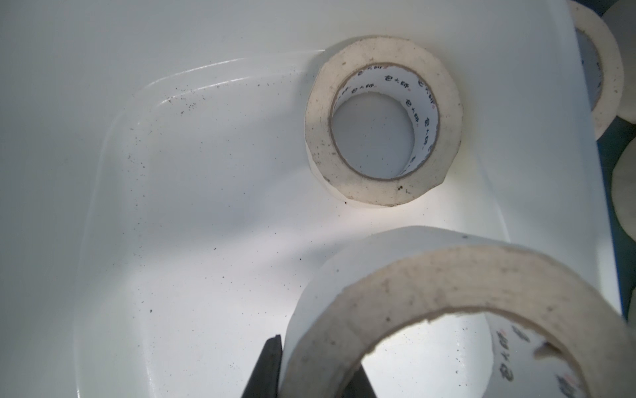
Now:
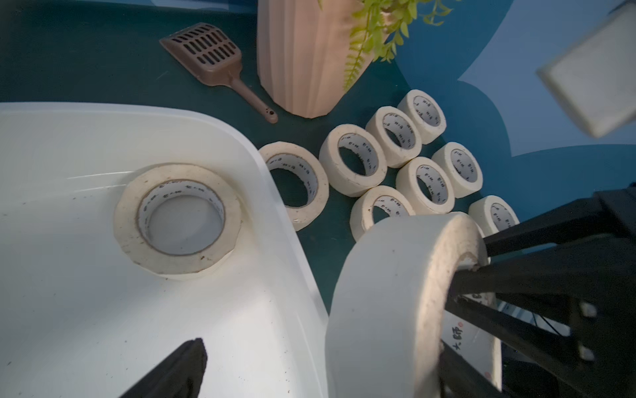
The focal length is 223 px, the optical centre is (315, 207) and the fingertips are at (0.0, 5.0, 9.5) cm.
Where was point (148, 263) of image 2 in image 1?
[338, 182]
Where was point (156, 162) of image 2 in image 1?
[358, 34]
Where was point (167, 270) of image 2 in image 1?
[357, 196]
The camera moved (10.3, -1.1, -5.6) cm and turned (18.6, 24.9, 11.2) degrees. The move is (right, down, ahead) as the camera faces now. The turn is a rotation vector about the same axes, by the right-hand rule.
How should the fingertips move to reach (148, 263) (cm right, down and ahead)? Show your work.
In image 1: (338, 182)
Lens distortion: small
Without the rotation = (338, 182) rotated by (-18.6, -24.9, -11.2) degrees = (239, 262)
Shift in x = 239 - 148 = 91 px
Pixels from centre = 239 - 315 = -76 px
Depth = (focal length · move right - pixels from centre · move ahead) / shift = (223 · 10.3 - (-76) · (-5.6)) / 91 = (2296.9 - 425.6) / 91 = 1871.3 / 91 = 20.6 cm
Right of the camera ≈ -15.5 cm
Down from the camera ≈ 4.8 cm
From the fingertips = (right, down, depth) - fingertips = (-15.5, 4.8, 20.6) - (0.0, 5.0, 9.5) = (-15.5, -0.2, 11.1) cm
Between the fingers? no
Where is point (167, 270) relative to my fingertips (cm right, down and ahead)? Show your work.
In image 1: (357, 196)
Lens distortion: small
Without the rotation = (357, 196) rotated by (-18.6, -24.9, -11.2) degrees = (262, 273)
Shift in x = 262 - 167 = 95 px
Pixels from centre = 262 - 315 = -53 px
Depth = (focal length · move right - pixels from centre · move ahead) / shift = (223 · 10.3 - (-53) · (-5.6)) / 95 = (2296.9 - 296.8) / 95 = 2000.1 / 95 = 21.1 cm
Right of the camera ≈ -14.0 cm
Down from the camera ≈ 5.6 cm
From the fingertips = (right, down, depth) - fingertips = (-14.0, 5.6, 21.1) - (0.0, 5.0, 9.5) = (-14.0, 0.6, 11.6) cm
Between the fingers? no
